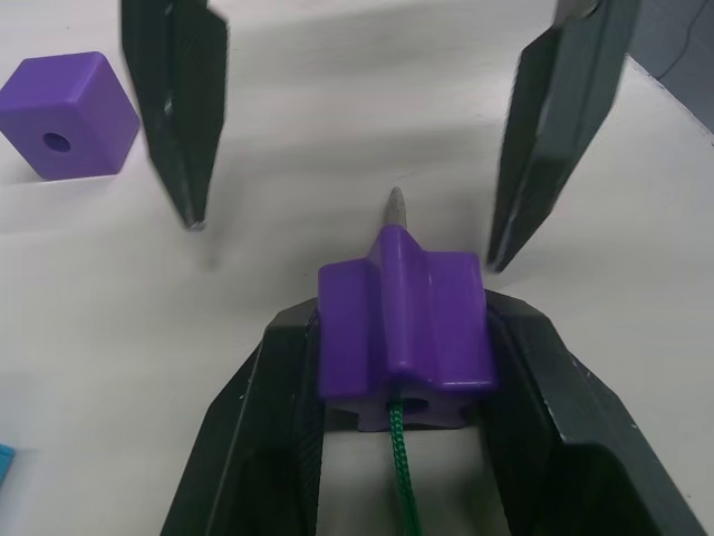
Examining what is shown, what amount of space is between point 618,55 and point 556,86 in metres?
0.012

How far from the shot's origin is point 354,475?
84mm

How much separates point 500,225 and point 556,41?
35 mm

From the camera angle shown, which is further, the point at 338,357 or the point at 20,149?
the point at 20,149

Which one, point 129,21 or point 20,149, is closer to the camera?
point 129,21

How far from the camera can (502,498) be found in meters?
0.075

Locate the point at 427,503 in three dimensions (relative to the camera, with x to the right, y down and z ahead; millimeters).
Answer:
(13, 43, 80)

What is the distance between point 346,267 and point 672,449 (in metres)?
0.072

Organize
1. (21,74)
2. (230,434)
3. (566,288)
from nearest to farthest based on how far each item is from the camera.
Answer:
(230,434), (566,288), (21,74)

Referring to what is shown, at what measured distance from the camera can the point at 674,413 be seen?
86mm

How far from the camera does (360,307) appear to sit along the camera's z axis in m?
0.081

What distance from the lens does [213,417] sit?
0.063 metres

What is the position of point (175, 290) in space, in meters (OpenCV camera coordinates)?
(-0.047, 0.006, 0.112)

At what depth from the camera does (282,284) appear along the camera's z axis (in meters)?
0.111

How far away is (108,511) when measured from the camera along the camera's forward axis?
0.083 m

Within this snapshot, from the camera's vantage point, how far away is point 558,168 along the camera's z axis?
0.082 metres

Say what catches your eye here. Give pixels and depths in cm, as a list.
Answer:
- purple block (405,324): 7.1 cm

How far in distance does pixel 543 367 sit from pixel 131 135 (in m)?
0.150
